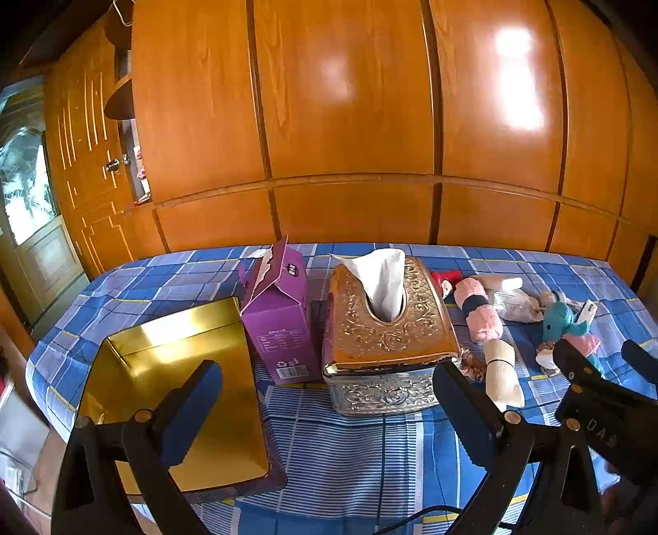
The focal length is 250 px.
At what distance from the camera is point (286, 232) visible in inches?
24.12

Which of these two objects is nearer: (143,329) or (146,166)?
(143,329)

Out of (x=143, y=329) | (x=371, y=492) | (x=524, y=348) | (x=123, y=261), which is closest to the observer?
(x=371, y=492)

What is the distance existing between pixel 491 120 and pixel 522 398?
549 mm

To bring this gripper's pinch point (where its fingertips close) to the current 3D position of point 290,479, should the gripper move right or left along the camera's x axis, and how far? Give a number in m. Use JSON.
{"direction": "left", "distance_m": 0.035}

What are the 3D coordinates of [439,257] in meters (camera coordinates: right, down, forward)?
(0.242, -0.065, 0.507)

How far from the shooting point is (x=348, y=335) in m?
0.215

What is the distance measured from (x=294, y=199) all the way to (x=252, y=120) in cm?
21.5

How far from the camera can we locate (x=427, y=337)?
19.7cm

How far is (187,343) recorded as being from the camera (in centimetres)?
36.2

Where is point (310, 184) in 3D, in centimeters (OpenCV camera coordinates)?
(-3.8, -23.2, 53.6)

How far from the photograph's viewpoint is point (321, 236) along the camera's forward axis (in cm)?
60.8

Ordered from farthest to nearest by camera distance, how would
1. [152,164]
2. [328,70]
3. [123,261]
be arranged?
[123,261], [152,164], [328,70]

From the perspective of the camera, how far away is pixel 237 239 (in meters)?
0.639

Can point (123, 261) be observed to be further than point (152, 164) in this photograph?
Yes

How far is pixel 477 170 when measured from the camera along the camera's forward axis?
45.8 cm

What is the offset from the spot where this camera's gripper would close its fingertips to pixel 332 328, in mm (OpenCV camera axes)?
(5, 2, 98)

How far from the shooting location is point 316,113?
1.444 ft

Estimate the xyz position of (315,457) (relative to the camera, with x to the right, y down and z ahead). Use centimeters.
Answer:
(-1.1, 16.7, 21.0)

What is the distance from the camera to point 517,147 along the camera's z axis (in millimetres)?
400

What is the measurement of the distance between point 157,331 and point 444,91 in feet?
2.352

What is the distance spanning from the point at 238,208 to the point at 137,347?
405mm

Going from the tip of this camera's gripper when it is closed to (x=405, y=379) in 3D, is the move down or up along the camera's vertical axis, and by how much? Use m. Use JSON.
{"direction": "down", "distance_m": 0.041}

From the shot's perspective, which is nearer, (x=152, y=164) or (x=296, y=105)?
(x=296, y=105)

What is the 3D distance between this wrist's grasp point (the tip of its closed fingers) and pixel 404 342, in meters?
0.092

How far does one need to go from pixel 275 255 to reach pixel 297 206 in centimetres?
35.3

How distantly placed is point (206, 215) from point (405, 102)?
558 mm
